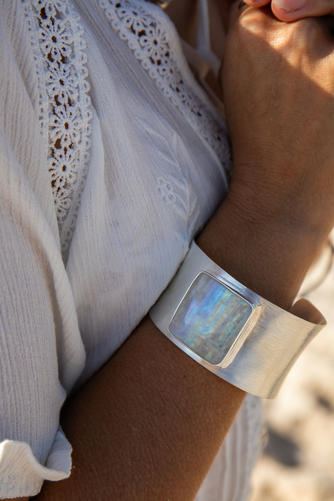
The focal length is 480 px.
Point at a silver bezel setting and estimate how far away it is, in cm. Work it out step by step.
Pixel: (237, 337)
Edge pixels: (216, 276), (222, 366)
Span in the image = sqrt((222 - 216)^2 + (366 - 276)^2) = 90 px
Actual span: about 4.0 cm
Distance from the camera = focal length * actual span / span in the image = 480 * 4.0 / 90 = 21.3 cm
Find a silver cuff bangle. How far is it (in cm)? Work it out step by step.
Pixel: (233, 327)
Edge pixels: (166, 289), (295, 359)
Span in the image = sqrt((295 - 166)^2 + (359 - 289)^2) = 147 px
Actual span: about 6.7 cm
Distance from the camera = focal length * actual span / span in the image = 480 * 6.7 / 147 = 21.9 cm
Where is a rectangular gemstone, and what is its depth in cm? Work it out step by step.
Pixel: (210, 319)
Edge pixels: (202, 357), (217, 280)
Span in the image = sqrt((217 - 202)^2 + (357 - 280)^2) = 78 px
Actual span: about 3.5 cm
Distance from the camera = focal length * actual span / span in the image = 480 * 3.5 / 78 = 21.5 cm
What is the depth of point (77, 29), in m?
0.214
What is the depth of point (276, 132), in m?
0.238
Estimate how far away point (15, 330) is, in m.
0.171
